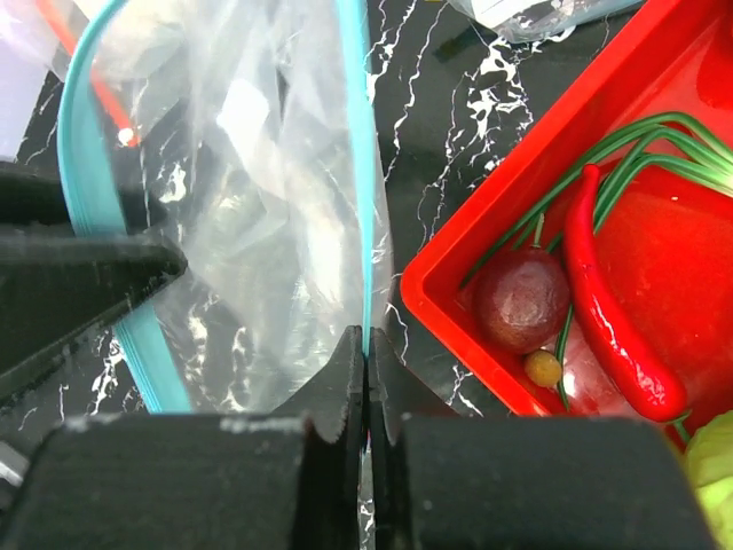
If this picture were projected onto a screen, which side would the red tray seen at 665,241 be on for the audience in front: left or right?
Right.

In the camera image, if the gripper moves a little to the left, is it moving away from or toward the red chilli?
Away from.

